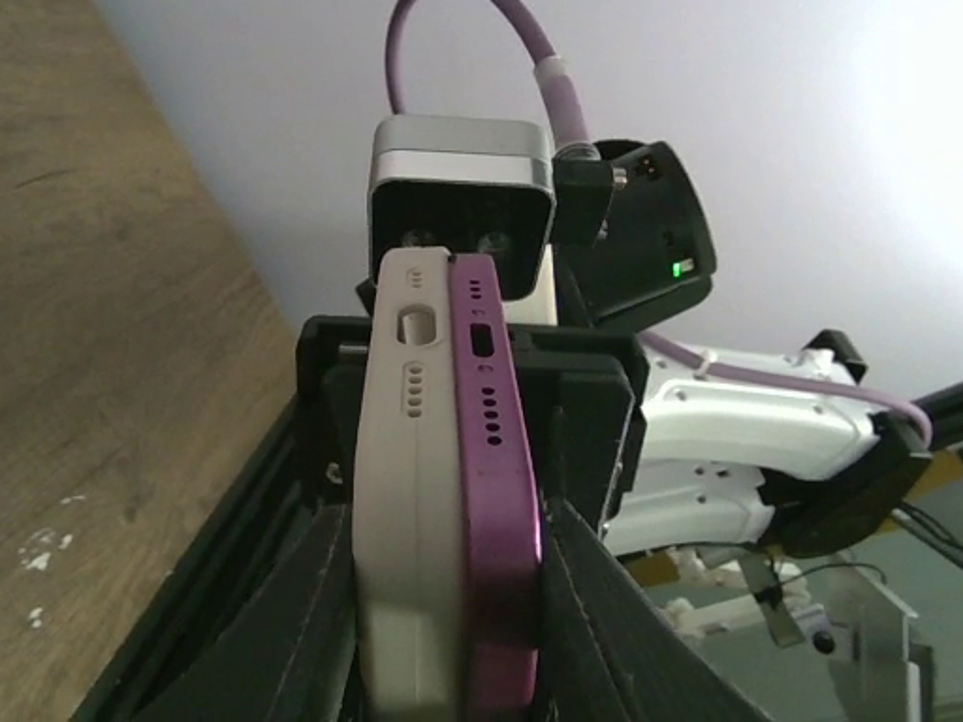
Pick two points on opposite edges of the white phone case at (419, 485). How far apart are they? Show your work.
Actual size: about 1.2 cm
Endpoints: (354, 485), (459, 485)
Size in pixels = 459 - 354 = 105 px
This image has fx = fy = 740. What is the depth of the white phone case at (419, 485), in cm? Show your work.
Depth = focal length * actual size / size in pixels = 740 * 1.2 / 105 = 8.5 cm
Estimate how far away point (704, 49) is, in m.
0.669
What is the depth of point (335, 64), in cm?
71.0
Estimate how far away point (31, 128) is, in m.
0.507
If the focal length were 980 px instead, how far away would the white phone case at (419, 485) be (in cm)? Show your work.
Depth = focal length * actual size / size in pixels = 980 * 1.2 / 105 = 11.2 cm
